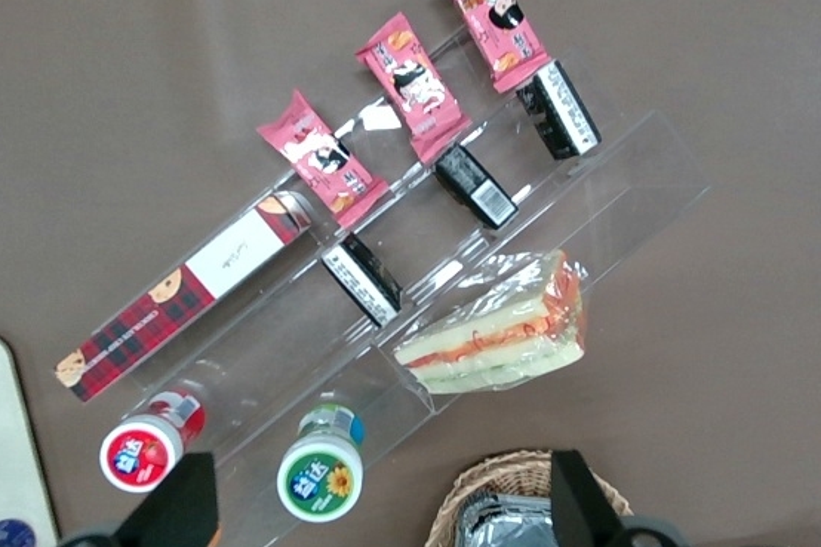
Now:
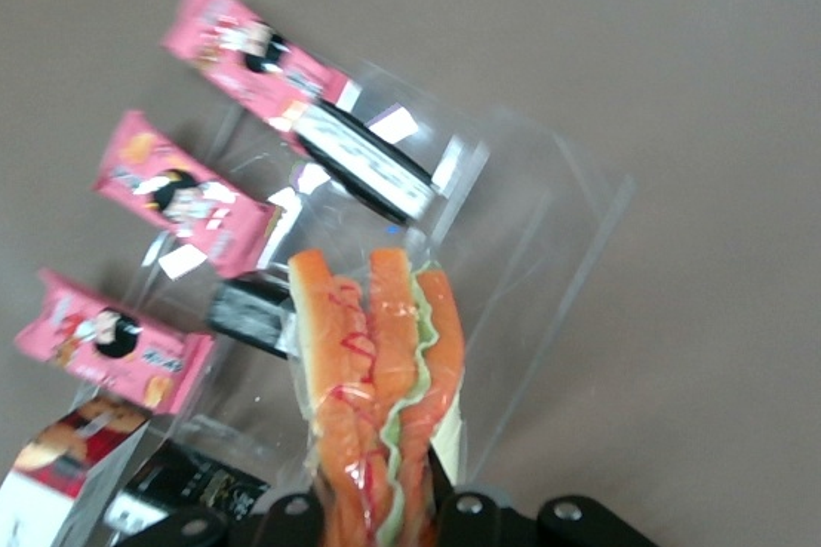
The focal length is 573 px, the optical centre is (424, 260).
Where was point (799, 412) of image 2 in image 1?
[724, 397]
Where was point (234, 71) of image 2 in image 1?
[482, 19]
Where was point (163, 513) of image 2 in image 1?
[360, 267]
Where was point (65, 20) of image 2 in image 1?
out of view
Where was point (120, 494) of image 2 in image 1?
[335, 246]
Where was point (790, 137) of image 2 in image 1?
[792, 215]
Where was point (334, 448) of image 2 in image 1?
moved
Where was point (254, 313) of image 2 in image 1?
[466, 170]
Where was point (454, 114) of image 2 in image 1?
[590, 108]
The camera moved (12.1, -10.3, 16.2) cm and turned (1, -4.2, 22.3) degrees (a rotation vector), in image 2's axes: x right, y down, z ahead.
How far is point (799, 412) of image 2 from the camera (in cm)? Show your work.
Same point in image 1: (724, 397)
Lens distortion: small
Corrected for the turn = (724, 397) rotated by (-1, 4.2, -22.3) degrees = (813, 275)
Parallax in y = 275 - 412 = -137 px
Pixels from centre = 275 - 260 = 15 px
Depth = (focal length * move down - pixels from centre * move ahead) / parallax = (573 * (-10.3) - 15 * 16.2) / (-137) = (-5901.9 - 243) / (-137) = -6144.9 / (-137) = 44.9 cm
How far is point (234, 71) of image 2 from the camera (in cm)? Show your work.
Same point in image 1: (482, 19)
Lens distortion: small
Corrected for the turn = (482, 19) rotated by (-1, 4.2, -22.3) degrees = (429, 18)
Parallax in x = 429 - 234 = 195 px
Pixels from centre = 429 - 424 = 5 px
Depth = (focal length * move right - pixels from centre * move ahead) / parallax = (573 * 12.1 - 5 * 16.2) / 195 = (6933.3 - 81) / 195 = 6852.3 / 195 = 35.1 cm
